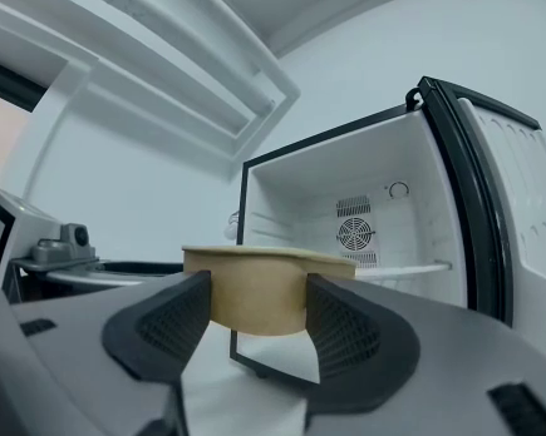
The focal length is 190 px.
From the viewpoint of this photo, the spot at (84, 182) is 53.0 cm away.
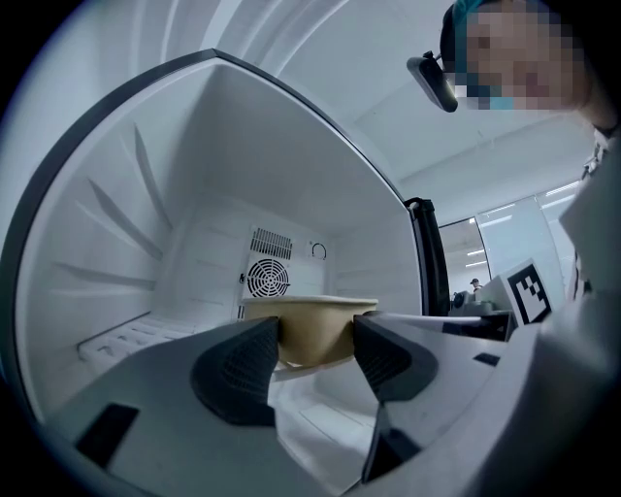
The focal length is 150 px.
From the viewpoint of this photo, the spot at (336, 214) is 29.2 cm away.
